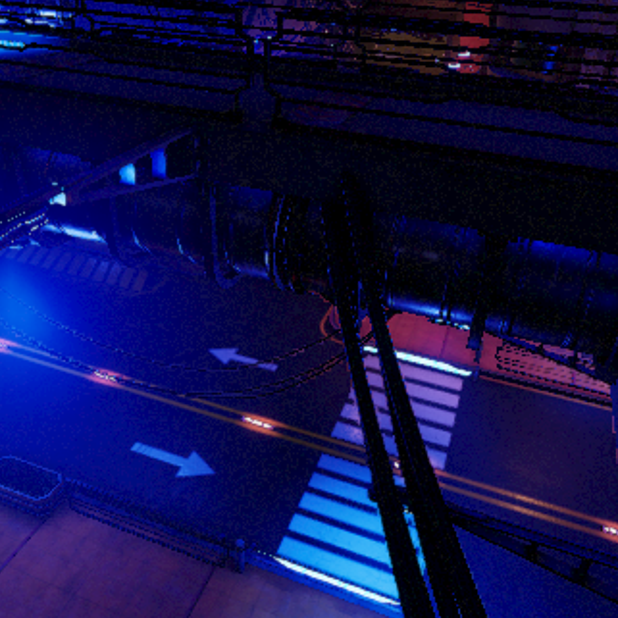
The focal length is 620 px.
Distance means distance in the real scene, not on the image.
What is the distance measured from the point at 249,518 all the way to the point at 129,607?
394 cm

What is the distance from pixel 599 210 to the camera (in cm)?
592

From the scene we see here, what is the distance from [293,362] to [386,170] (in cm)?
1842

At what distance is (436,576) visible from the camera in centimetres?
517

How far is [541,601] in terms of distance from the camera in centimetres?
1669

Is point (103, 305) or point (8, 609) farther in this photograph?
point (103, 305)

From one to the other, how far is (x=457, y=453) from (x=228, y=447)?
7543 mm

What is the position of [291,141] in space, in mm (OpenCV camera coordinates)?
(-194, -1856, 6611)

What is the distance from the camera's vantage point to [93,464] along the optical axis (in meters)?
19.5

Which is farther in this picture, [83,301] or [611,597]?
[83,301]

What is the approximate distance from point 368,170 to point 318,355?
18.8 meters

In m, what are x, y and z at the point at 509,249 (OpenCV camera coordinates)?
(2.24, -0.70, 6.93)

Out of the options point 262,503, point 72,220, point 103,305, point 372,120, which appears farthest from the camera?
point 103,305

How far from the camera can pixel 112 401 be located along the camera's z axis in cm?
2201

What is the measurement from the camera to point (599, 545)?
59.8 ft

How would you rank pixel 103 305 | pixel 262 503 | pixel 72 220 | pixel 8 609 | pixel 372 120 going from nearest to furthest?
pixel 372 120
pixel 72 220
pixel 8 609
pixel 262 503
pixel 103 305

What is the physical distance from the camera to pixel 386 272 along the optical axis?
7.40 m

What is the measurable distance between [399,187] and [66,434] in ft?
57.6

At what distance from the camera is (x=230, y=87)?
9.08m

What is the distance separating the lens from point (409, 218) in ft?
23.8

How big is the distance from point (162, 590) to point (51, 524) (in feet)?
12.7

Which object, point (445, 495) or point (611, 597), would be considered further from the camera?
point (445, 495)

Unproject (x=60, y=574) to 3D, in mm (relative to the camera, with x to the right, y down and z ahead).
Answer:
(-6369, 6707, 16237)
